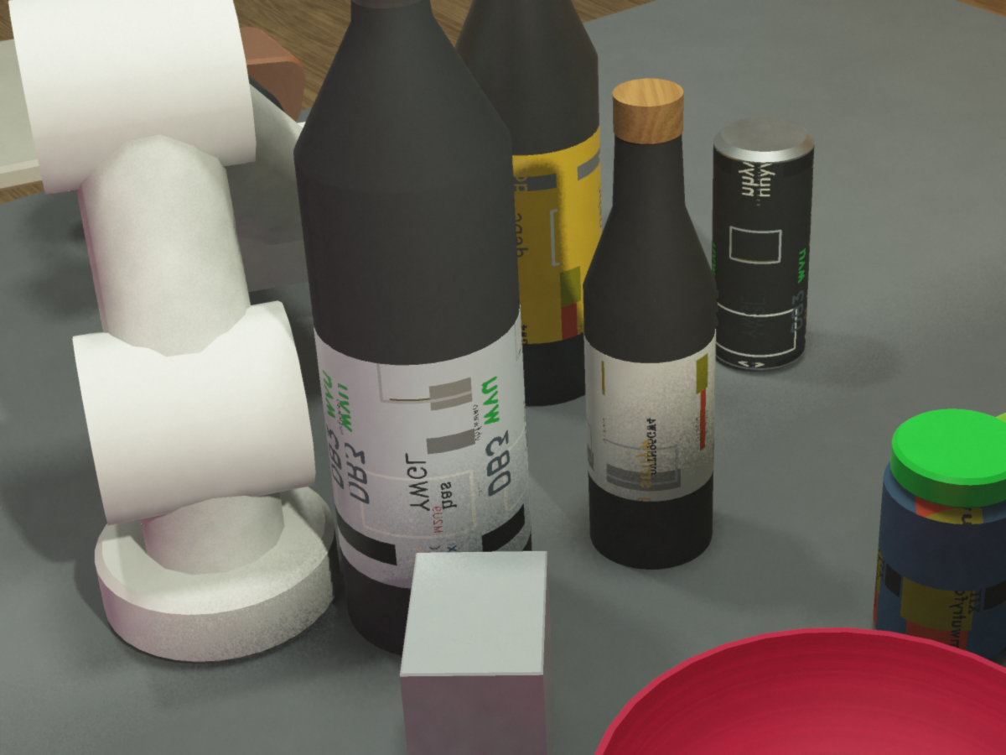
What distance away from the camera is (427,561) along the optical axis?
735 mm

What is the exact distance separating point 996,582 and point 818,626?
0.295 ft

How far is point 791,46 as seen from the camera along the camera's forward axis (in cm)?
141.2

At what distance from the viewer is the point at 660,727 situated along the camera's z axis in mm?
712

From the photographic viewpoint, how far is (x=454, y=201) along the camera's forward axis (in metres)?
0.700

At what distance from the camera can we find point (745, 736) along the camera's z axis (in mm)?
730

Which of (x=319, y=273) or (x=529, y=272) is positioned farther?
(x=529, y=272)

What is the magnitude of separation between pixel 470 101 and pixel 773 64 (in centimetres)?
72.5

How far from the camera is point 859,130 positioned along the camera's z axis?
4.178 ft

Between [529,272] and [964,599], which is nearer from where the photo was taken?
[964,599]

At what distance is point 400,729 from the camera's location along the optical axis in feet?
2.547

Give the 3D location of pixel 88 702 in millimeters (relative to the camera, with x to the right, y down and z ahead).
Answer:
(-183, 144, 801)

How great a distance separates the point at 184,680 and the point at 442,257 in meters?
0.240

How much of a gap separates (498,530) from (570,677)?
0.073 meters

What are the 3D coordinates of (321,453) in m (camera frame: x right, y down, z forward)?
(-0.096, 0.040, 0.960)

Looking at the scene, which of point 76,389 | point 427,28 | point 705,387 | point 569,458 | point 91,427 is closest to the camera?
point 427,28

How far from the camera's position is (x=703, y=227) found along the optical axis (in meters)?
1.159
